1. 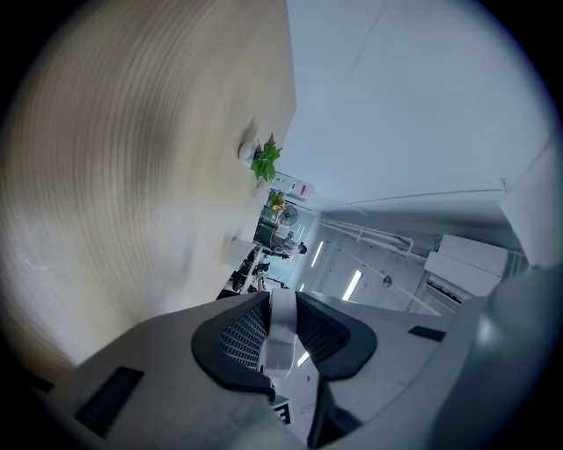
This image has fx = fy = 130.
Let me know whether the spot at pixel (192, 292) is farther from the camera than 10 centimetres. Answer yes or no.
yes
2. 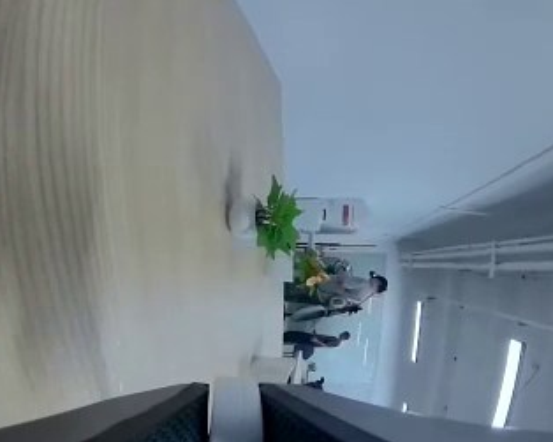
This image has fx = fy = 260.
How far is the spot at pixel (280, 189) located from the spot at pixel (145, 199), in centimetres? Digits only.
20
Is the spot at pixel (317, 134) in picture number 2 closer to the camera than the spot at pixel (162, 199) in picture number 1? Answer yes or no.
no
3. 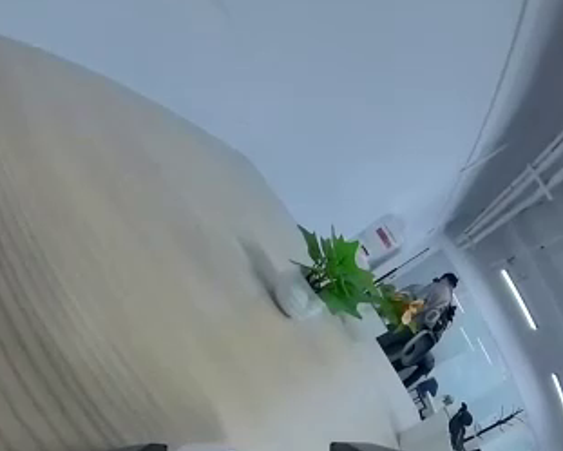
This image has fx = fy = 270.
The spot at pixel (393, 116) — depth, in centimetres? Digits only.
127
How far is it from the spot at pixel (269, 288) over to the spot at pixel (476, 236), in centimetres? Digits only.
554
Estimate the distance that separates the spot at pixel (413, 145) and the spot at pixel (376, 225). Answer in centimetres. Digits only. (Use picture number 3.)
106
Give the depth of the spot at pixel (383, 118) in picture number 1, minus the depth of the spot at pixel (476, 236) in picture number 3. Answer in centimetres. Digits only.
-405
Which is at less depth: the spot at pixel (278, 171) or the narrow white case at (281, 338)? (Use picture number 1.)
narrow white case at (281, 338)
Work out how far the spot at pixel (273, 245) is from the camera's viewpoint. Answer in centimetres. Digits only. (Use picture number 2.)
37
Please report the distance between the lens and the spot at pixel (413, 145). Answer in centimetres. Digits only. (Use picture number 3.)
164
